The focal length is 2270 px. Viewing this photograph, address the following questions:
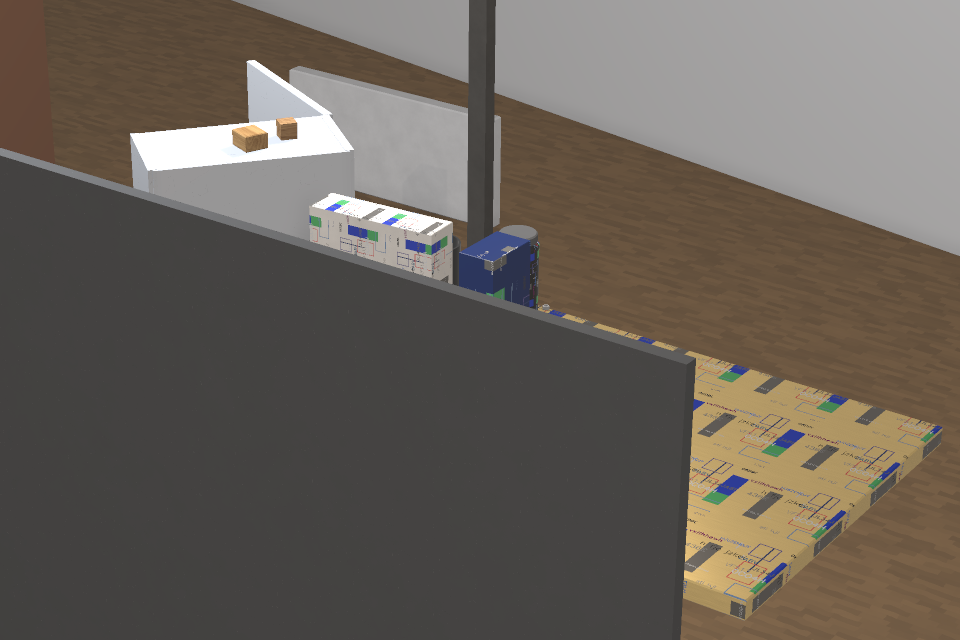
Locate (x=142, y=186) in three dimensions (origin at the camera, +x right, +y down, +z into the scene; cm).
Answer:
(-48.6, -19.2, 327.1)

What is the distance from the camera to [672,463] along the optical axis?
2.486 meters

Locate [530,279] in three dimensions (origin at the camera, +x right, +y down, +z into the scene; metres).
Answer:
(0.076, -0.061, 3.423)

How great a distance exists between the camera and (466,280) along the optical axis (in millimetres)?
3311

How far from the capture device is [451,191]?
243.44 inches

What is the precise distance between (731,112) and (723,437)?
3.433 meters

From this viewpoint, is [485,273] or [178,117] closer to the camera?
[485,273]

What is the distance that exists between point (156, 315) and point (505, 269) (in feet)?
2.004

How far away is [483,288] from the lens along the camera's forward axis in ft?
10.819

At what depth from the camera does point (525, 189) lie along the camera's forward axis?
6.418 metres

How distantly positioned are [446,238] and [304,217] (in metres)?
0.295

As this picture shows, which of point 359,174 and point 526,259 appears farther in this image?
point 359,174

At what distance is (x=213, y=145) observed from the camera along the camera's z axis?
3293 mm

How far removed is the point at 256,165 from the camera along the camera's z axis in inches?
127.66

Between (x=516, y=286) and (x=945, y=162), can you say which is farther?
(x=945, y=162)

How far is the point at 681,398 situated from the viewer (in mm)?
2447

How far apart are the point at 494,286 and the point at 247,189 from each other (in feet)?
1.253

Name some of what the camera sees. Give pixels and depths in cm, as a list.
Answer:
- block [250,138]: 326.1 cm
